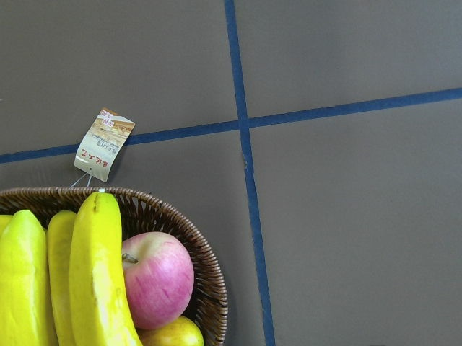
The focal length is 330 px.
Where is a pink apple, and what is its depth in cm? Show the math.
Pixel: (157, 264)
Endpoints: (154, 231), (165, 324)
Apparent span = √((165 − 154)² + (324 − 231)²) = 94 px
Real span ≈ 8.1 cm
Depth = focal length × real span / apparent span = 330 × 8.1 / 94 = 28.4 cm
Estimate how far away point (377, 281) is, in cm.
33.6
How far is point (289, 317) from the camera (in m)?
0.347
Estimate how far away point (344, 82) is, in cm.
33.4
